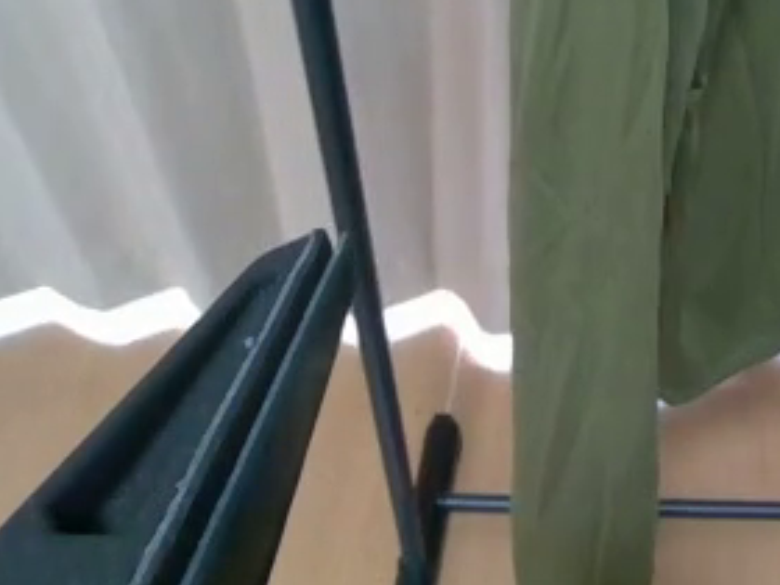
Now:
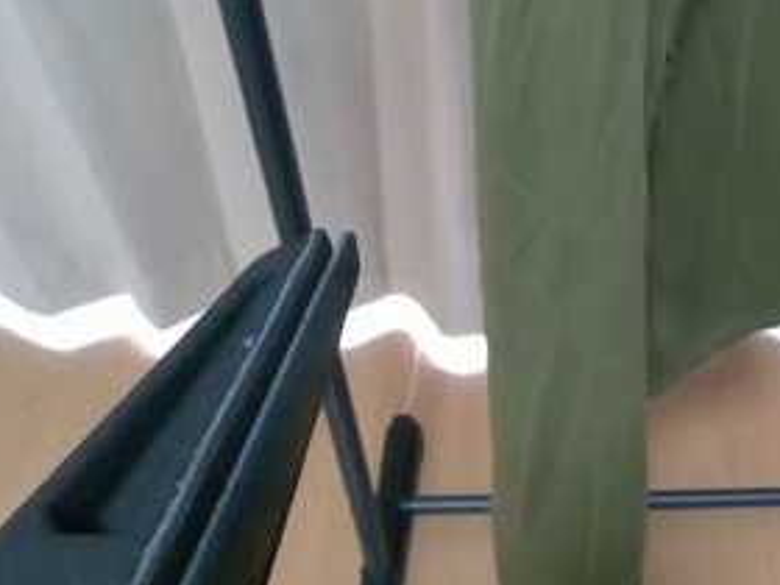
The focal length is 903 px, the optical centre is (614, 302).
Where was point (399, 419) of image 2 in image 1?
[439, 417]
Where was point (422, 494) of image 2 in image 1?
[458, 492]
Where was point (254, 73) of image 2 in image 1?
[323, 90]
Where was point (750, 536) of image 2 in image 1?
[777, 548]
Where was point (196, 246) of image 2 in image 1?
[251, 240]
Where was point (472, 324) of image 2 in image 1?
[504, 322]
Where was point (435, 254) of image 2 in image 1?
[481, 252]
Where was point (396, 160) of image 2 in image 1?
[445, 167]
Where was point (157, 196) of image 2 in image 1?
[214, 194]
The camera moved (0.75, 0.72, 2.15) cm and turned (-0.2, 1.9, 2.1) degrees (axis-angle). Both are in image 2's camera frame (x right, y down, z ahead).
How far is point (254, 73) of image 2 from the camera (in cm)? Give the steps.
In image 1: (323, 90)
Lens distortion: small
Corrected for the turn = (323, 90) rotated by (0.2, -1.9, -2.1) degrees = (282, 96)
Shift in x = 282 - 254 = 28 px
Pixels from centre = 282 - 614 = -332 px
Depth = (focal length * move right - pixels from centre * move ahead) / shift = (903 * 0.75 - (-332) * 2.15) / 28 = (677.25 - (-713.8)) / 28 = 1391.05 / 28 = 49.7 cm
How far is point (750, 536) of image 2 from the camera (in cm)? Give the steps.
In image 1: (777, 548)
Lens distortion: small
Corrected for the turn = (777, 548) rotated by (0.2, -1.9, -2.1) degrees = (755, 538)
Shift in x = 755 - 750 = 5 px, too small to triangulate
Estimated depth: about 86.9 cm
